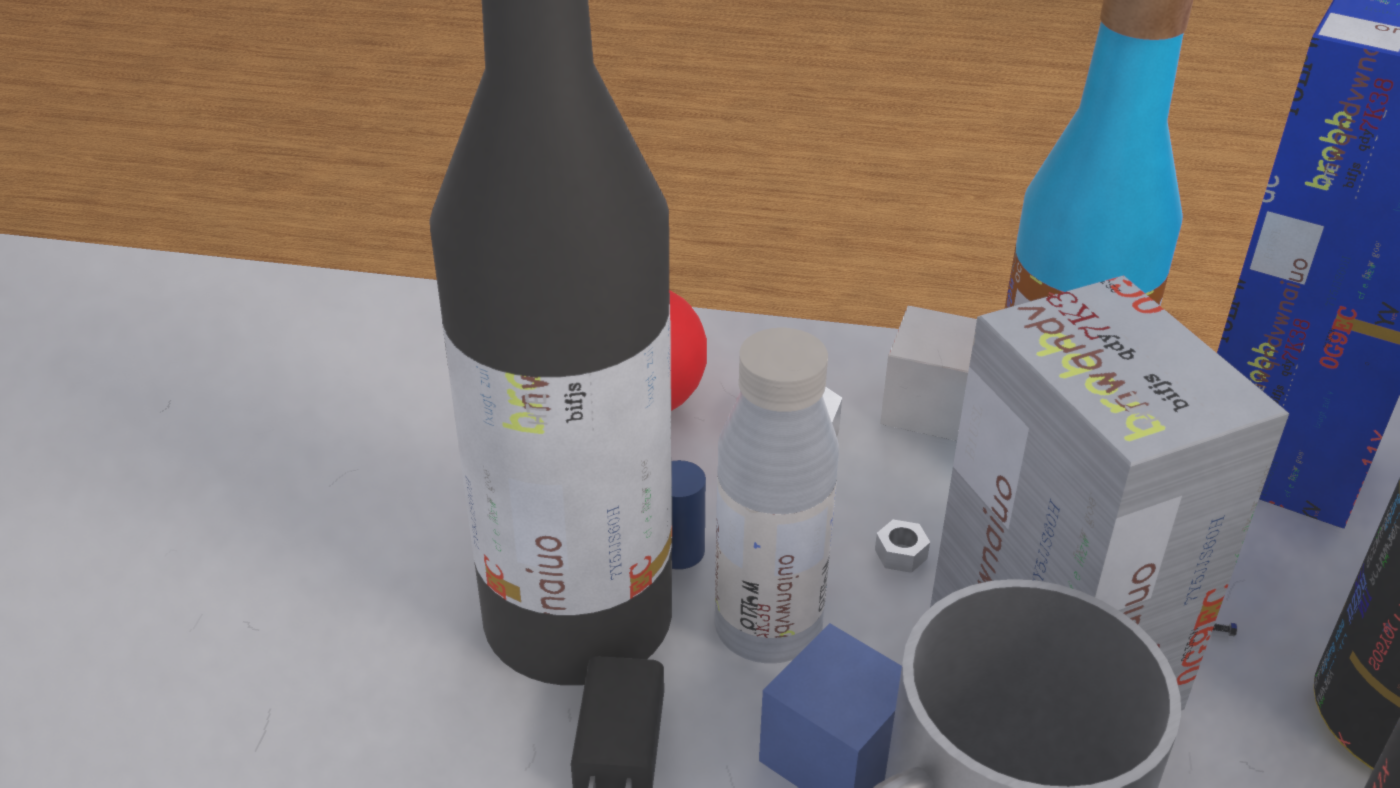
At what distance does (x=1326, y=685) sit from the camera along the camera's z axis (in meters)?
0.520

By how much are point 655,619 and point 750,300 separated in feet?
4.354

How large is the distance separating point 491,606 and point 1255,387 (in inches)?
11.01

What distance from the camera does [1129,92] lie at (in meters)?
0.501

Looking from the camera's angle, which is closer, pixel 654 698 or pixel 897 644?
pixel 654 698

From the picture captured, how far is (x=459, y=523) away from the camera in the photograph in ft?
1.986

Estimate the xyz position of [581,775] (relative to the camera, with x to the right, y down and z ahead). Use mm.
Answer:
(-41, 133, 490)

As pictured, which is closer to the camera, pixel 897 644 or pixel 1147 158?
pixel 1147 158

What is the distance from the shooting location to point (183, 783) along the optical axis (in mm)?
502

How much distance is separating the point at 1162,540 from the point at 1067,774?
8.6 centimetres

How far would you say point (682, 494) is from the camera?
22.05 inches

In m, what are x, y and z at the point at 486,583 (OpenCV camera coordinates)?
(-0.079, 0.070, 0.524)

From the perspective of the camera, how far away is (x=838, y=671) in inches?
19.41

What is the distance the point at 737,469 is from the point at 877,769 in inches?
4.55

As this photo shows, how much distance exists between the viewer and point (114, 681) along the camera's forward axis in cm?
53.8

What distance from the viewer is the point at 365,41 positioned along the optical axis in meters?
2.436

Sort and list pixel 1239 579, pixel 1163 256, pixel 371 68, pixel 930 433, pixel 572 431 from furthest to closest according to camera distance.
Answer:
pixel 371 68 > pixel 930 433 > pixel 1239 579 > pixel 1163 256 > pixel 572 431
